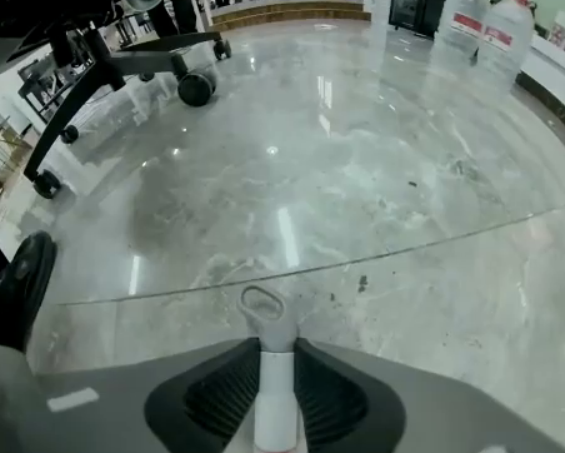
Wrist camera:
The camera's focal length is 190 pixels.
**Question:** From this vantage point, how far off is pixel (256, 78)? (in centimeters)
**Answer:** About 34.4 cm.

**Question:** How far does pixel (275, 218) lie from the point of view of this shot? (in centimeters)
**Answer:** Depth: 16.2 cm.

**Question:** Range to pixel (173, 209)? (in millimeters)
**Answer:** Depth: 184 mm.

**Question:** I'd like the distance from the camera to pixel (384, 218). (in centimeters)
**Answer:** Approximately 15.0 cm.

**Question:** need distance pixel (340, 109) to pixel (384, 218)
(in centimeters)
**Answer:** I get 18.4 cm.

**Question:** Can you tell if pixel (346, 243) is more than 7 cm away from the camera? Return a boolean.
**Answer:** true

